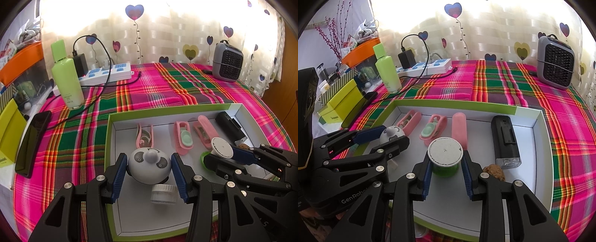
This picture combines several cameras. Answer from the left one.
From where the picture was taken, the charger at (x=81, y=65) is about 244 millimeters away.
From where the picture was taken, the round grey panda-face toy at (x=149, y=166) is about 105 millimeters away.
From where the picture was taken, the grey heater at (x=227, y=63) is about 257 millimeters away.
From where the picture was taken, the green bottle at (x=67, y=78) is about 162 millimeters away.
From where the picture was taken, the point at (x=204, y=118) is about 153 millimeters away.
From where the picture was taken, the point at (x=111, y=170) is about 85 millimeters away.
